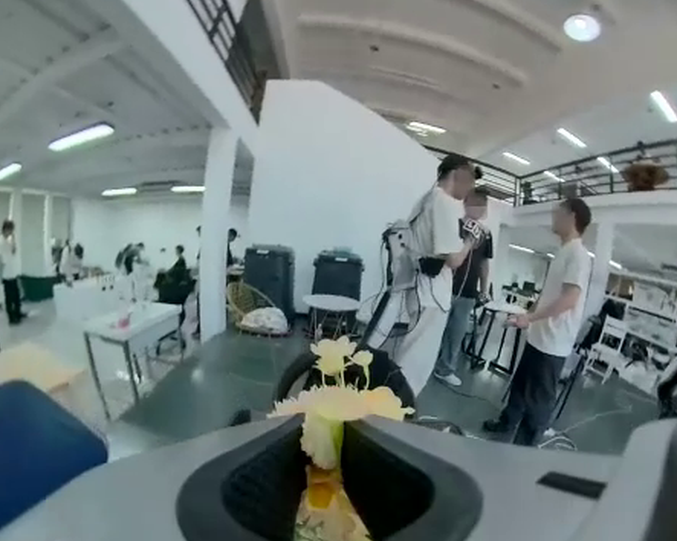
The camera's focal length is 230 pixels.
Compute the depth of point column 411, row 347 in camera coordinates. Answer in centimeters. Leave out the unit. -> 125.5
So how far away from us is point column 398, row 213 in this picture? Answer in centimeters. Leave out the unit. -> 333.1
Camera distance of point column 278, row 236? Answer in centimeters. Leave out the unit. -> 317.6
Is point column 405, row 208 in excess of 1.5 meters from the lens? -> yes
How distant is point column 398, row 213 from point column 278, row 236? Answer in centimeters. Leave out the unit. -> 172.9
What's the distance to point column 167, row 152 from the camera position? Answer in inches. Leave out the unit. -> 121.2
